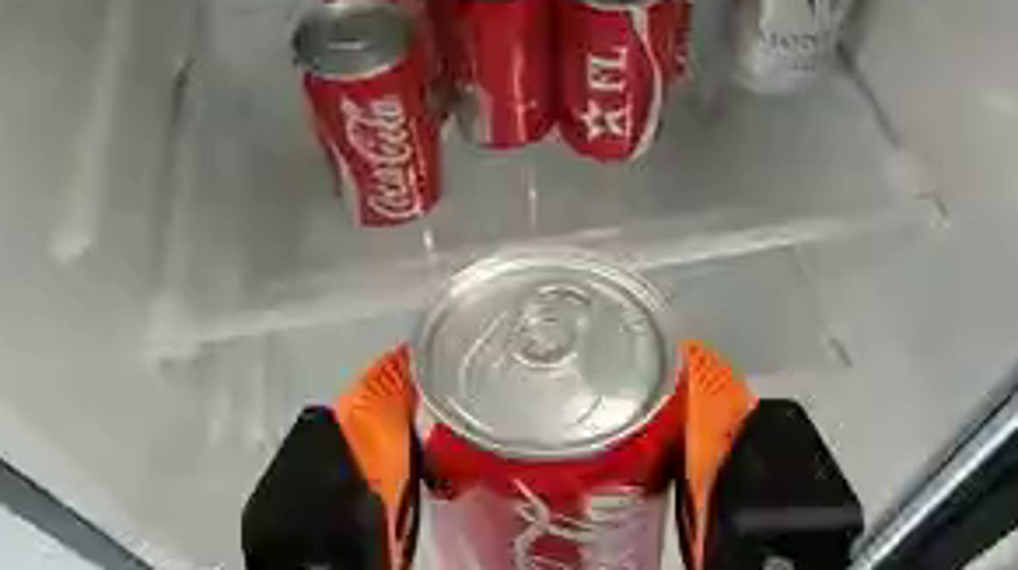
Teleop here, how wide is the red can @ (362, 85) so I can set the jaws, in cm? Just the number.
5.0

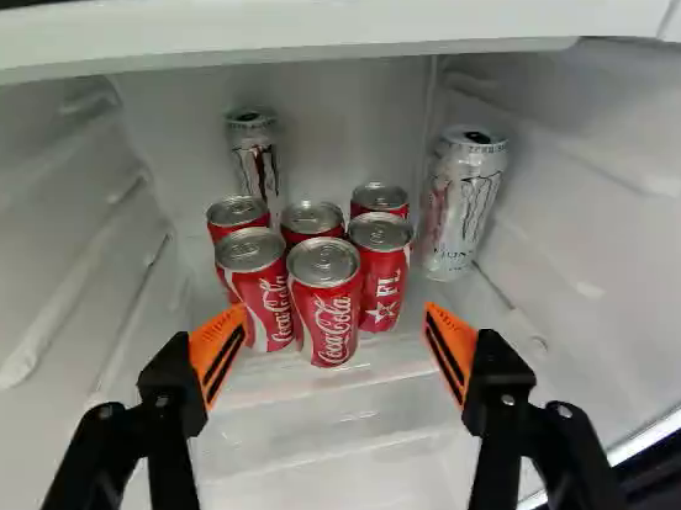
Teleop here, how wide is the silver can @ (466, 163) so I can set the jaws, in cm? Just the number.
6.1

